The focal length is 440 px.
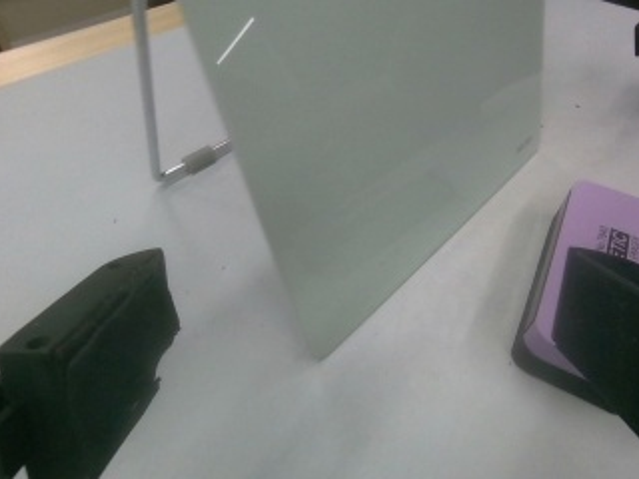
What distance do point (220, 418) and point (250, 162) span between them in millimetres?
103

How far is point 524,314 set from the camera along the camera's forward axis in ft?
0.653

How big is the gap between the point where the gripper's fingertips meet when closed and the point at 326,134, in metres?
0.060

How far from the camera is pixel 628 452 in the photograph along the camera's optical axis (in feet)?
0.547

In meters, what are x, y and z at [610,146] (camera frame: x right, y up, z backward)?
(0.198, 0.063, -0.293)

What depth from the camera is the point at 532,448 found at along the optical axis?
16.6 centimetres

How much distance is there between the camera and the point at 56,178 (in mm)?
259

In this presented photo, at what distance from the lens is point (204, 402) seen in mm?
175

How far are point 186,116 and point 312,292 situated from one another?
194 millimetres

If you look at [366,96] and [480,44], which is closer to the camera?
[366,96]

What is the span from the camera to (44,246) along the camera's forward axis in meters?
0.226

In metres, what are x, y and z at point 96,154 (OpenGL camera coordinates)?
(-0.141, 0.054, -0.274)

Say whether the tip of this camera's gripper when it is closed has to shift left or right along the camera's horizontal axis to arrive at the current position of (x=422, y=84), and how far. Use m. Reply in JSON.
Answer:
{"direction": "right", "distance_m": 0.034}

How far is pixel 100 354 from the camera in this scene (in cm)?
6.8

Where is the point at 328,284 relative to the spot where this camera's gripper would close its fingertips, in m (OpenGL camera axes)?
(-0.006, -0.011, -0.062)

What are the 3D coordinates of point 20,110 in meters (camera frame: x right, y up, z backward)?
(-0.208, 0.090, -0.300)

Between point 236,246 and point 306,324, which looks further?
point 236,246

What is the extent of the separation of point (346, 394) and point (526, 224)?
0.144 m

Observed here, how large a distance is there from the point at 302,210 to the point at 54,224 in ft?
0.528

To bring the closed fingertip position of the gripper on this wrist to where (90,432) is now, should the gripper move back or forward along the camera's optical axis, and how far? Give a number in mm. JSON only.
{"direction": "back", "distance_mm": 48}

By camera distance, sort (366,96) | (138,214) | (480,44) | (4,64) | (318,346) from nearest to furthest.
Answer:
1. (366,96)
2. (318,346)
3. (480,44)
4. (138,214)
5. (4,64)

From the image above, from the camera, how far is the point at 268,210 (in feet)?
0.472

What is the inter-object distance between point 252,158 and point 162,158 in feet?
0.541

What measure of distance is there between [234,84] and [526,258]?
0.178 m

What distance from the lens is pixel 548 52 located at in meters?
0.384

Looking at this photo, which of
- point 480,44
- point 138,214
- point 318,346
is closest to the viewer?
point 318,346

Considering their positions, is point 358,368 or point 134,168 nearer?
point 358,368
